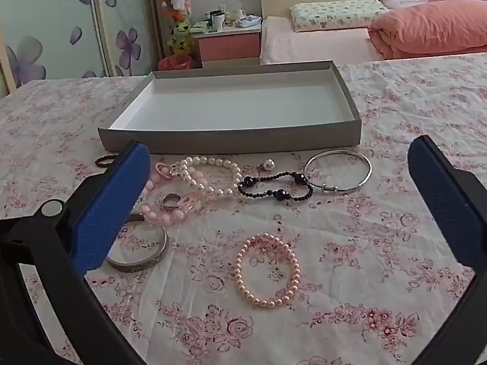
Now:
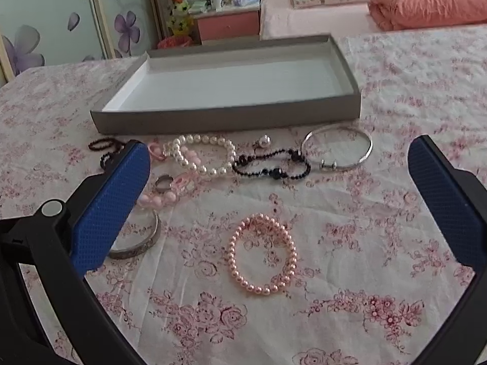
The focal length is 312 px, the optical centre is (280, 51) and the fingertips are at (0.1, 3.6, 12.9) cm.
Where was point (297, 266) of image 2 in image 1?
[300, 281]
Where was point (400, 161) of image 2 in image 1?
[398, 185]
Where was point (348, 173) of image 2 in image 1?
[348, 196]
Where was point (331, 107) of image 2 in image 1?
[333, 133]
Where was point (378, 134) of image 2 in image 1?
[377, 159]
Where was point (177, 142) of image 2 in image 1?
[184, 163]
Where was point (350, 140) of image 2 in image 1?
[350, 165]
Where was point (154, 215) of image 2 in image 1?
[162, 232]
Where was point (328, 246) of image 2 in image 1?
[330, 264]
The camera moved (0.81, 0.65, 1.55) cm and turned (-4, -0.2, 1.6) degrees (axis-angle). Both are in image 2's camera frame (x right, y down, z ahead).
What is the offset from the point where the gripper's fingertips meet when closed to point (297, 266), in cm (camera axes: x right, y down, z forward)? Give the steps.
In image 1: (300, 281)
Lens distortion: too large to triangulate
Depth by eye ~ 17.4 cm
Right of the camera ~ 1.2 cm
Down from the camera ~ 14.5 cm
From the fingertips = (right, down, depth) - fingertips = (1.2, 14.5, 17.4) - (0.1, 3.6, 12.9) = (1.1, 10.9, 4.5) cm
Is that point where the fingertips would close? no
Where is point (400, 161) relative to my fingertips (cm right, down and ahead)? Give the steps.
In image 1: (398, 185)
Lens distortion: too large to triangulate
Depth by eye ~ 25.8 cm
Right of the camera ~ 11.0 cm
Down from the camera ~ 10.1 cm
From the fingertips = (right, down, depth) - fingertips = (11.0, 10.1, 25.8) - (0.1, 3.6, 12.9) = (10.9, 6.5, 12.9) cm
Is that point where the fingertips would close? no
